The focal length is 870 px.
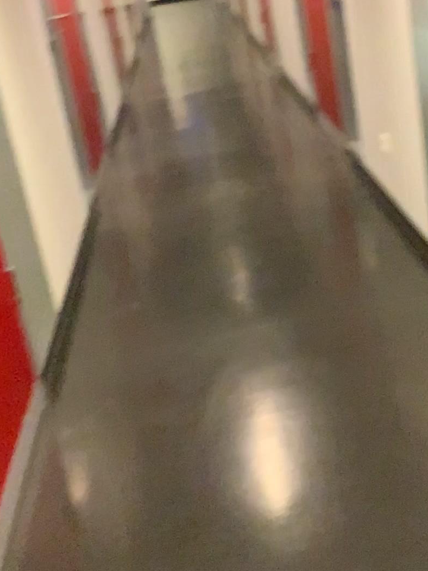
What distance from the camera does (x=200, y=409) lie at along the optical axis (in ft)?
9.12

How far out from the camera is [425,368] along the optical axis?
275 centimetres

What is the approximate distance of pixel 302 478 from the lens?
236cm

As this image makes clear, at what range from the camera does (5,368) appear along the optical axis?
108 inches

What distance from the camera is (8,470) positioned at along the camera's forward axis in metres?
2.63

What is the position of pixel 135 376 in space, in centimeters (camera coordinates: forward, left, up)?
(307, 27, -31)

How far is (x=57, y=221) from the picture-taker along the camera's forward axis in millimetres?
4183

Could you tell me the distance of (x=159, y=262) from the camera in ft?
13.2

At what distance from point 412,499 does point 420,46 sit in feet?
5.34

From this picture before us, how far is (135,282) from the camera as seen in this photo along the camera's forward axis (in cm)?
385

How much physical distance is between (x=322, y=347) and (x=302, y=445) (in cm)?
57

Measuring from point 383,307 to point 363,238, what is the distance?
70 centimetres

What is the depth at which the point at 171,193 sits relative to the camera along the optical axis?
492cm

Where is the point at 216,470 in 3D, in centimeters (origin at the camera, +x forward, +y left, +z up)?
(246, -1, -50)

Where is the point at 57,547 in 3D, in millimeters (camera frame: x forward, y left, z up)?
(2288, 388, -652)
